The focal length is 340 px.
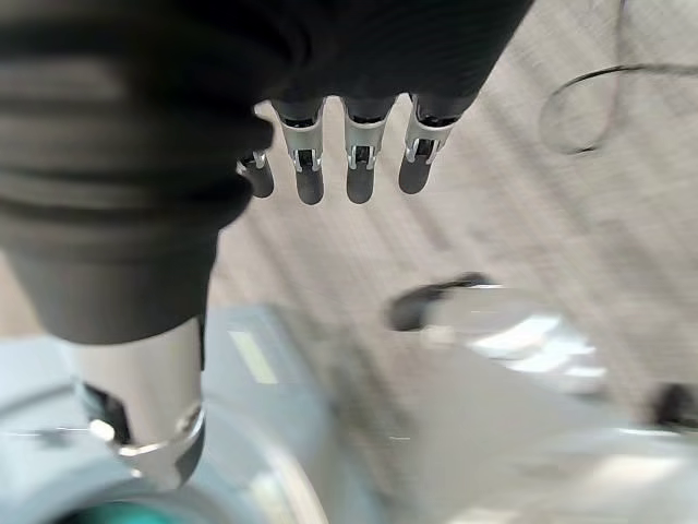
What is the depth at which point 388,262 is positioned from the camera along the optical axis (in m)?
0.58

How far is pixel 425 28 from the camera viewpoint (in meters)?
0.06

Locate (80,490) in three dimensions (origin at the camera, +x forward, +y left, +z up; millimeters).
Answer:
(266, 194, -165)

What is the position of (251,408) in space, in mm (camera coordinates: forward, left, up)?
(434, 101, -165)

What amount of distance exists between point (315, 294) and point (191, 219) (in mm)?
565

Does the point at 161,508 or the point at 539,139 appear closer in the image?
the point at 161,508

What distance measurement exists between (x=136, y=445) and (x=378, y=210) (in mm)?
547

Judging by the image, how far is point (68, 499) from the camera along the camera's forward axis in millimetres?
257

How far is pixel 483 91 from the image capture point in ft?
1.79

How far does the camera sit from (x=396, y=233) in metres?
0.58

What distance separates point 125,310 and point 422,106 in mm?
90

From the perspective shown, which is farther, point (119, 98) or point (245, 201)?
point (245, 201)

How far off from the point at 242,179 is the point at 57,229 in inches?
1.19

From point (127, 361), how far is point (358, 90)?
75 millimetres

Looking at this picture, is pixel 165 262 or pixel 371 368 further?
pixel 371 368

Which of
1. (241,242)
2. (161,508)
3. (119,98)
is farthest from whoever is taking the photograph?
(241,242)

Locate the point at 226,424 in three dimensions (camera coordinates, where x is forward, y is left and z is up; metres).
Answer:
(0.392, 0.119, -0.166)

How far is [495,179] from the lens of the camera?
54.3 cm

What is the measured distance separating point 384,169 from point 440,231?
14.1 centimetres

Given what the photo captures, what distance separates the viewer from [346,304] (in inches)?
23.85

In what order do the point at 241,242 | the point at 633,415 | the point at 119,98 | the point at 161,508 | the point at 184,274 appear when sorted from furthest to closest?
the point at 241,242
the point at 633,415
the point at 161,508
the point at 184,274
the point at 119,98

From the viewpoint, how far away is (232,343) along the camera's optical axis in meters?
0.49

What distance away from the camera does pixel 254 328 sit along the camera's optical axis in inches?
22.40
